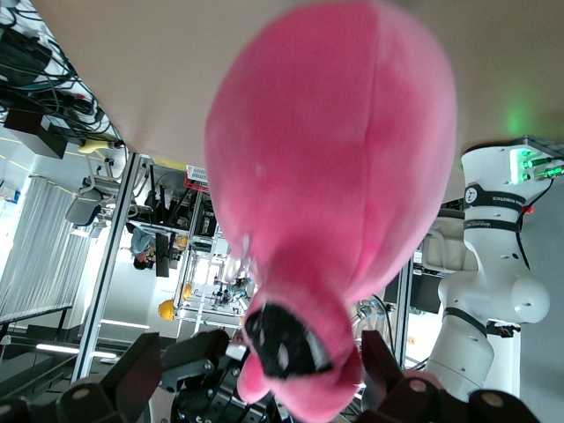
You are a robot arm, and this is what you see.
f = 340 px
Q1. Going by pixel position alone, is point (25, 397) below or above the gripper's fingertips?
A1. Below

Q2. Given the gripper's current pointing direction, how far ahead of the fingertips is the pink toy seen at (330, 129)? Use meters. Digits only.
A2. 0.091

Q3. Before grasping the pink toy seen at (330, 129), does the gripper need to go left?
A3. Nope

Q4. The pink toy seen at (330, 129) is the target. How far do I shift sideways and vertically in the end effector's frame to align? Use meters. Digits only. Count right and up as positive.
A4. [0.044, 0.109]

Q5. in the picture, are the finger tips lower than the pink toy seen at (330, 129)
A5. Yep

